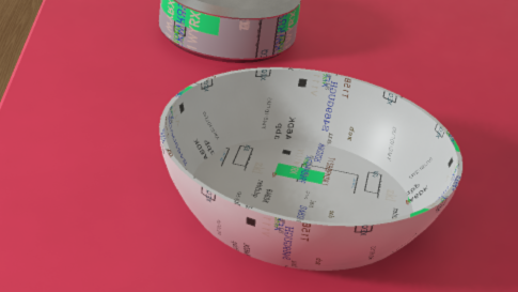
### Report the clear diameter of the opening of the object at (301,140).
about 5.4 inches

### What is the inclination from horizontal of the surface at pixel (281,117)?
about 59 degrees

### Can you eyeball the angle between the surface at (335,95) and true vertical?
about 19 degrees

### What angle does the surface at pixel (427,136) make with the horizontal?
about 73 degrees

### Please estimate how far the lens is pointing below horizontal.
about 30 degrees

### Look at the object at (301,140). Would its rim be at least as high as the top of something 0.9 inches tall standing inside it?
yes

